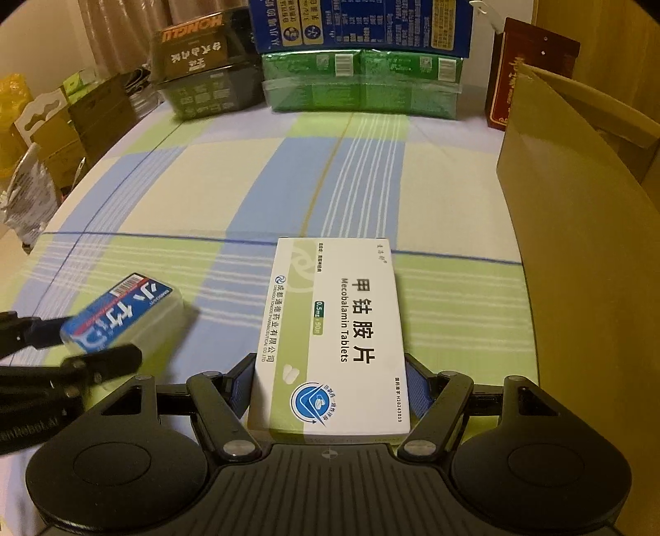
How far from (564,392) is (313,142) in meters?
0.342

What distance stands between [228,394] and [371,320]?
0.072 meters

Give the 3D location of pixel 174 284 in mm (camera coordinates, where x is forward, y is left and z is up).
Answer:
(232, 126, 1)

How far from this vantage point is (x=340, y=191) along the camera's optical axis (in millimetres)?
278

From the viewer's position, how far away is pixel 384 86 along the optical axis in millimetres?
333

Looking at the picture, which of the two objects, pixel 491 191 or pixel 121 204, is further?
pixel 121 204

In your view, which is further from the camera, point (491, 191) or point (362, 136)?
point (362, 136)

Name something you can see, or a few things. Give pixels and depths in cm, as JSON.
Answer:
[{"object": "open brown cardboard box", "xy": [577, 256], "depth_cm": 12.7}, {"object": "checked tablecloth", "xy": [186, 186], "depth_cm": 31.1}]

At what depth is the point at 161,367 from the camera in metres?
0.189

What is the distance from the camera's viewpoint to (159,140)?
1.311 ft

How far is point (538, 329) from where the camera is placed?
173 millimetres

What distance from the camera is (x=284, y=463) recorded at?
0.053 meters

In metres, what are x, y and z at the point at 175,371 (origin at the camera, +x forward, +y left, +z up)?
(0.187, 0.104, -0.058)

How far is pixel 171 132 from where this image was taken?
1.350ft

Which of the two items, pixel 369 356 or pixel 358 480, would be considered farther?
pixel 369 356

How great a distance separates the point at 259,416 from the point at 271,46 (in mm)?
424

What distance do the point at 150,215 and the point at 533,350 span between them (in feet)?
1.217

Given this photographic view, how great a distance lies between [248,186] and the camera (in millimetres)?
296
